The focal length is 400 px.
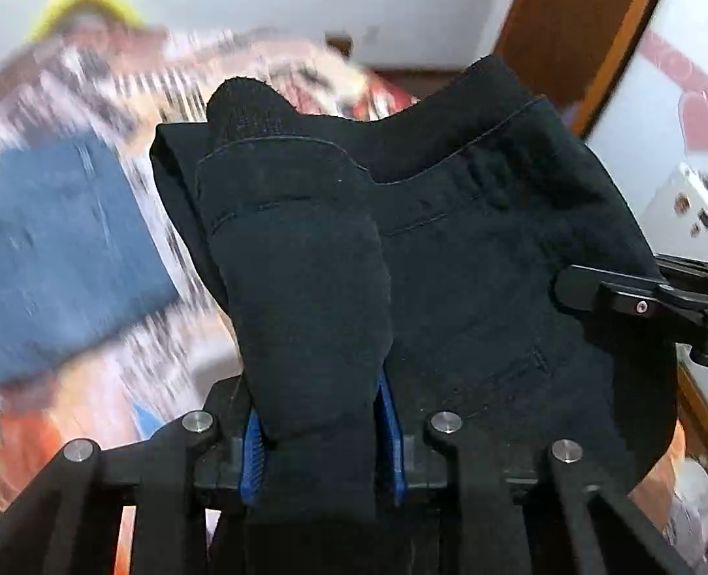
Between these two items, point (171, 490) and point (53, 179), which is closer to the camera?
point (171, 490)

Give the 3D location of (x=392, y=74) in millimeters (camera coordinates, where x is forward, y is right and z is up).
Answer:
(1915, 220, 1125)

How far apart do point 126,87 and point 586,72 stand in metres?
2.00

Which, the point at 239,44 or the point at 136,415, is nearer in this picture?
the point at 136,415

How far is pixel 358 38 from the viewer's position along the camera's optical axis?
162.7cm

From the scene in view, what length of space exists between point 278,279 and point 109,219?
37.6cm

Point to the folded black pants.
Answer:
[478,249]

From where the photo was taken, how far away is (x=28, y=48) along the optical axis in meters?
0.43

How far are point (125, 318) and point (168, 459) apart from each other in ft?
0.98

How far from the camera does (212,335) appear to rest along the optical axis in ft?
1.00

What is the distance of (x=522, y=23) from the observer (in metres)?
1.73

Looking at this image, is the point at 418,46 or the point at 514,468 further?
the point at 418,46

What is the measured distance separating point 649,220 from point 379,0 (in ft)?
4.82

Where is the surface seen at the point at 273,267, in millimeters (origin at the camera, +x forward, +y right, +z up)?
(91, -19, 4)

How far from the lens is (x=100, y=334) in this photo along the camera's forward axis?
0.31 m

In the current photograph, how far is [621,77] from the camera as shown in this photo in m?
0.99

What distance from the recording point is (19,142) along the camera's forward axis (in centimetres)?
39.4

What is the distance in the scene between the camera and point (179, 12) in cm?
110.0
